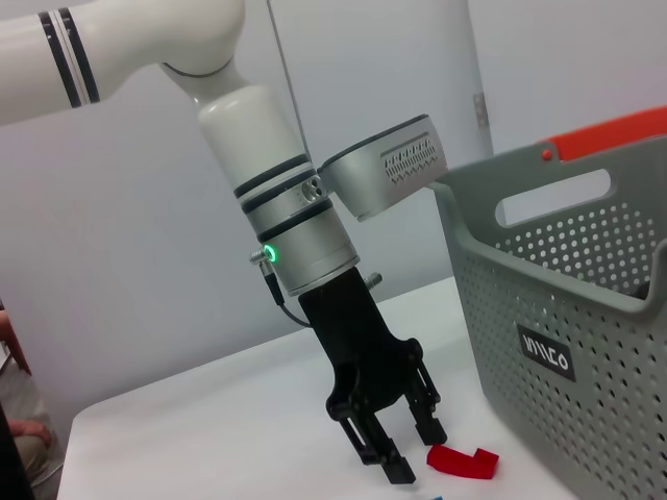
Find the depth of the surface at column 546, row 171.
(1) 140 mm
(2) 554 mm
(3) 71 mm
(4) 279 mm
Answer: (2) 554 mm
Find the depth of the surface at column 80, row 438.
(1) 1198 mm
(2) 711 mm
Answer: (2) 711 mm
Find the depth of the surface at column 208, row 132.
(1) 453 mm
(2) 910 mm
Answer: (1) 453 mm
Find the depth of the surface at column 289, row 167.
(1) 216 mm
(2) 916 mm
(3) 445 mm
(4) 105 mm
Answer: (3) 445 mm
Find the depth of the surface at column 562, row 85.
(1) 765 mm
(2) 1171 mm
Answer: (1) 765 mm
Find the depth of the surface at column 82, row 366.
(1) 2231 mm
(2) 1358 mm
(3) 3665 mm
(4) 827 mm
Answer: (4) 827 mm
